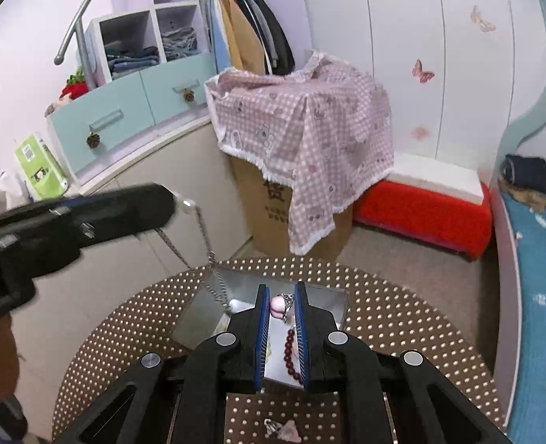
From where the camera stands, is point (397, 341) or point (113, 86) closer?
point (397, 341)

I need to know if point (389, 235) is closer than 2000 mm to the camera.
yes

Please verify whether the lens is less than 490 mm from point (188, 114).
no

Say the depth of point (413, 109).
~1059 mm

Pick the nearer of point (194, 45) and point (82, 200).
point (82, 200)

